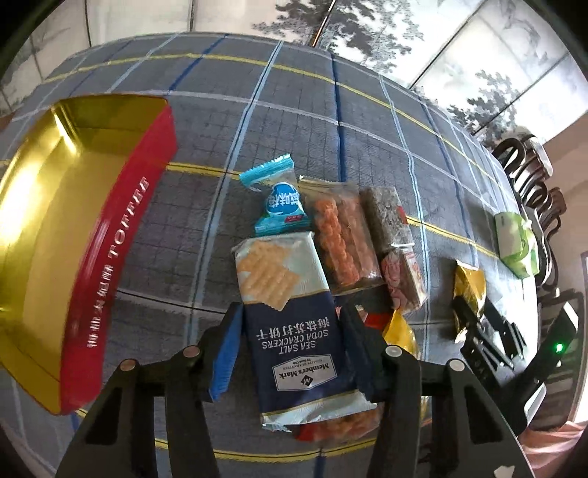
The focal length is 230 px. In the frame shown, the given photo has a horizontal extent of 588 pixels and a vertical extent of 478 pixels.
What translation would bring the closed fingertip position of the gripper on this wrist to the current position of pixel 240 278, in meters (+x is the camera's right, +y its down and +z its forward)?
(-0.031, -0.018, 0.001)

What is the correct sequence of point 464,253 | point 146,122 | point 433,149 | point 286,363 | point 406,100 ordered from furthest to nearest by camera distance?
point 406,100
point 433,149
point 464,253
point 146,122
point 286,363

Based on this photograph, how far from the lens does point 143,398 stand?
0.174 ft

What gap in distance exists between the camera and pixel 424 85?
704 mm

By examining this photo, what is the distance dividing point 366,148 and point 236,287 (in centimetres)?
20.5

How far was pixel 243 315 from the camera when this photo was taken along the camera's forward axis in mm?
114

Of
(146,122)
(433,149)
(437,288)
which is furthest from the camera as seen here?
(433,149)

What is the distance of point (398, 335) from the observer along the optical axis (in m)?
0.15

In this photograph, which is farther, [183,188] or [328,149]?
[328,149]

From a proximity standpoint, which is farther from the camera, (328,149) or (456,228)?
(456,228)

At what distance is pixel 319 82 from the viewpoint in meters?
0.26

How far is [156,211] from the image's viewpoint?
0.15 meters

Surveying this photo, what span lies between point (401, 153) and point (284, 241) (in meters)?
0.22

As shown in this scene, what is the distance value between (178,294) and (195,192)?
0.08 meters

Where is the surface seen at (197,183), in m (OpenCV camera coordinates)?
(-0.076, -0.053, 0.164)

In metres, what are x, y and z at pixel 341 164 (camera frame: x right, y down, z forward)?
(0.049, -0.085, 0.212)

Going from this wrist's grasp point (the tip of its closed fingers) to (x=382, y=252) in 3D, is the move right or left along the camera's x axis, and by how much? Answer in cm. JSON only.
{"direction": "right", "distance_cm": 7.0}

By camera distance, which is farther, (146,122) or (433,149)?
(433,149)

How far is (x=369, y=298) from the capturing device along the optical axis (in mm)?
176

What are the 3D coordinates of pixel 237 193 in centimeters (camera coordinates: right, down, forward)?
(-4.4, -4.5, 17.1)

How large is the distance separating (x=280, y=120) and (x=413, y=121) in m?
0.25

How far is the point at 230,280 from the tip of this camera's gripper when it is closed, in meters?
0.05

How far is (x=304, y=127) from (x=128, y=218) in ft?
0.62

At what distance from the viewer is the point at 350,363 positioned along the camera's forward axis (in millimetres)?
98

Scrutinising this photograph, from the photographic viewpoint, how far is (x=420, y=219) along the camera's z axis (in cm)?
22.3

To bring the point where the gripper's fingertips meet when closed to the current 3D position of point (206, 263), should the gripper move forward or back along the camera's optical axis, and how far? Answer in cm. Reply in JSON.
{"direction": "forward", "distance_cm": 1.8}
